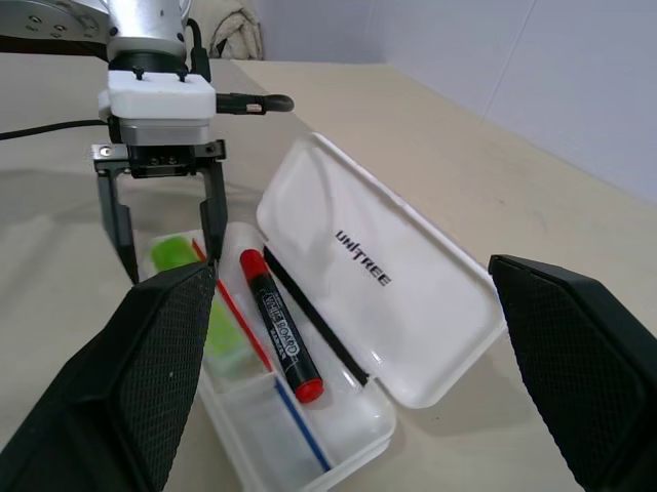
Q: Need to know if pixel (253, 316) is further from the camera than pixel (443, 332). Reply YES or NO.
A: YES
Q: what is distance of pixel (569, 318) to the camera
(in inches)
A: 2.8 inches
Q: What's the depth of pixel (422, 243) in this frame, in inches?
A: 9.9 inches
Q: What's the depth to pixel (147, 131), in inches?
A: 8.2 inches
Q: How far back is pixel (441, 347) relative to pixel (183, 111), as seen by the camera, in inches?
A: 1.3 inches
